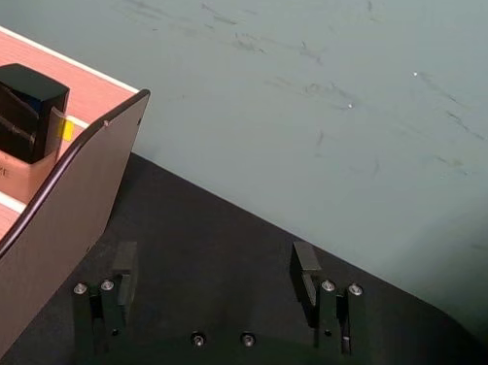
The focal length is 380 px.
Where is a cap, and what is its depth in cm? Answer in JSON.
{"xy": [22, 104], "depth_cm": 19.3}
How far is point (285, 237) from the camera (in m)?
0.411
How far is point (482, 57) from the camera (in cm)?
33.1
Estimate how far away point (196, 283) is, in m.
0.312
